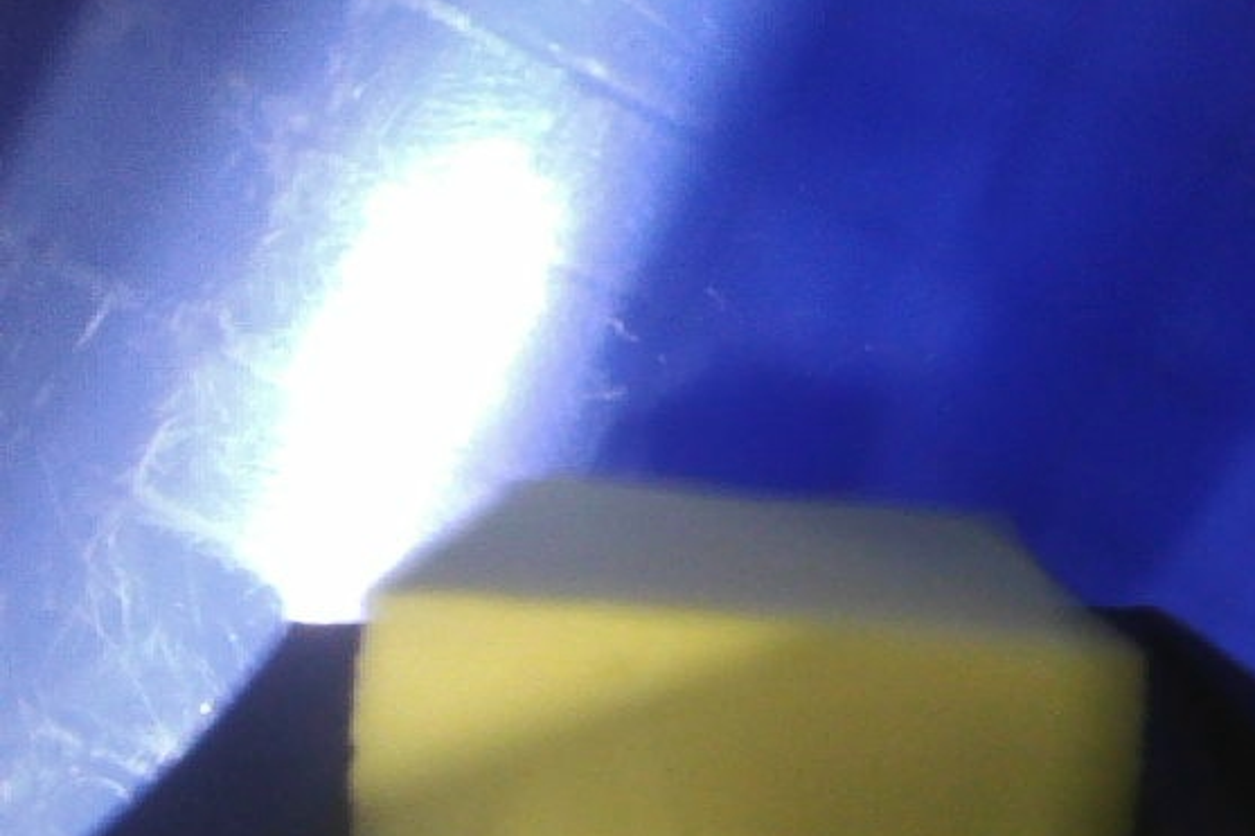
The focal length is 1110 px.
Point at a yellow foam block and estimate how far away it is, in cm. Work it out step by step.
Pixel: (672, 728)
Edges: (354, 724), (1136, 724)
Apparent span = 1136 - 354 = 782 px
Physical span ≈ 5.7 cm
Depth = focal length * physical span / apparent span = 1110 * 5.7 / 782 = 8.1 cm
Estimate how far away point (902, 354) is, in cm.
17.8
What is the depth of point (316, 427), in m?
0.177
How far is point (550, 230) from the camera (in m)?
0.177
